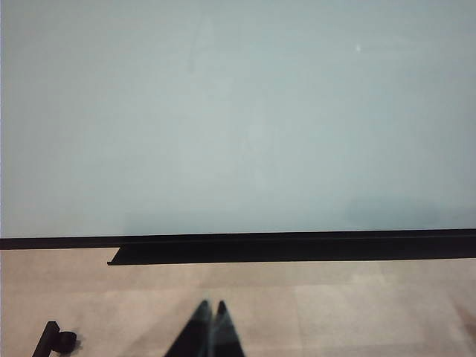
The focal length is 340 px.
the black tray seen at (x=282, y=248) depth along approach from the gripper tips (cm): 26
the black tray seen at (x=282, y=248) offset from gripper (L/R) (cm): right: 6
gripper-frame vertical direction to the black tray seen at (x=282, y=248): down
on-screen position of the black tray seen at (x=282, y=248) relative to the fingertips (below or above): above
